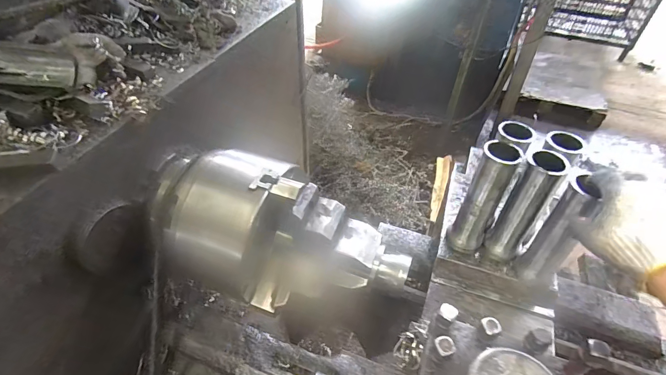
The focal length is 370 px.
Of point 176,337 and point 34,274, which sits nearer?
point 34,274

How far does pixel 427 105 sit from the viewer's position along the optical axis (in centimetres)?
237.4

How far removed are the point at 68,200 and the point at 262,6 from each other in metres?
0.53

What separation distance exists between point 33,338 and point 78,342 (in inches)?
2.86

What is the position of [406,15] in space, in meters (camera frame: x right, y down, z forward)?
(0.441, -1.028, 2.185)

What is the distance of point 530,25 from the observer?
6.061ft

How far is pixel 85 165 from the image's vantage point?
41.9cm

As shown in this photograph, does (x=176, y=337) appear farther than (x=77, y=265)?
Yes

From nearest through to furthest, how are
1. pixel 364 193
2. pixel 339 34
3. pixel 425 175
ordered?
pixel 364 193
pixel 425 175
pixel 339 34

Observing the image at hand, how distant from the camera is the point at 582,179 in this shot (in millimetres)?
457

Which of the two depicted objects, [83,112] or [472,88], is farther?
[472,88]

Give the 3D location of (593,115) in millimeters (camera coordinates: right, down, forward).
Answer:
(1638, -456, 2304)

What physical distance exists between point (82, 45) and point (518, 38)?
2016 mm

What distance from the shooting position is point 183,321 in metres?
0.59

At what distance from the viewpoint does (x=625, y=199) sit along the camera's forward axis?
0.36m

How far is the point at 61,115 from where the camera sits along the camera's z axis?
17.55 inches

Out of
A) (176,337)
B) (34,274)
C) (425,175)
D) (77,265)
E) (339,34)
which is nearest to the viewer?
(34,274)

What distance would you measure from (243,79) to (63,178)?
0.36 m

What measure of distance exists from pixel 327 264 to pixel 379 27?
83.46 inches

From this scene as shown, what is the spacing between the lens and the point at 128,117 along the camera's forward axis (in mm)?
455

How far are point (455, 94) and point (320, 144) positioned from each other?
787 mm

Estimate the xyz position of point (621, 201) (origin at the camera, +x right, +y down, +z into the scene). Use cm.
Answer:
(28.7, 1.4, 36.5)

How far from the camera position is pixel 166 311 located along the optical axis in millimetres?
593
